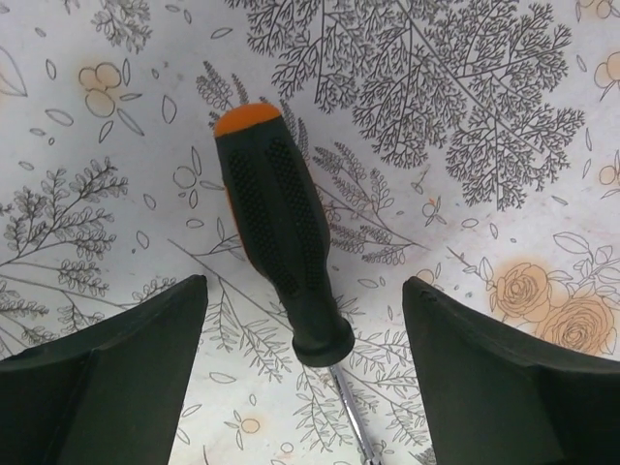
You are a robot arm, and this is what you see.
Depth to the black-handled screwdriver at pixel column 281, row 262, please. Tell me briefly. Roughly 123 millimeters.
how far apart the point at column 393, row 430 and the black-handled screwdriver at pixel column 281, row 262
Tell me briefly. Roughly 118 millimeters in a straight line.
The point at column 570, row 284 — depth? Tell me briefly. The point at column 570, row 284 sits about 174 millimeters away.
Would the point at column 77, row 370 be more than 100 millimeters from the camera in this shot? no
